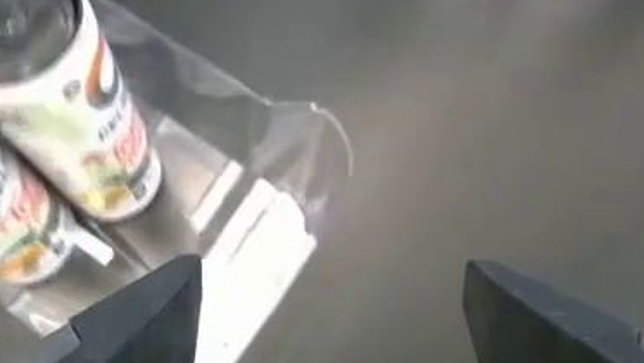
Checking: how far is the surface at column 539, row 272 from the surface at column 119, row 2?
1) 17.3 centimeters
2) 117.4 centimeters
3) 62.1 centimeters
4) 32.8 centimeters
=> 4
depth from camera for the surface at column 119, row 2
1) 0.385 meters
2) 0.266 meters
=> 1
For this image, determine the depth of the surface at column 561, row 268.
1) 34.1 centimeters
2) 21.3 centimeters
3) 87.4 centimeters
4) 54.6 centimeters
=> 1
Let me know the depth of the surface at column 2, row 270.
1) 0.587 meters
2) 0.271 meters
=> 2
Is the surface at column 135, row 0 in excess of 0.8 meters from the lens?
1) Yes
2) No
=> 2
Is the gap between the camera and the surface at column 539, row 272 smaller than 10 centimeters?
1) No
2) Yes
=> 1
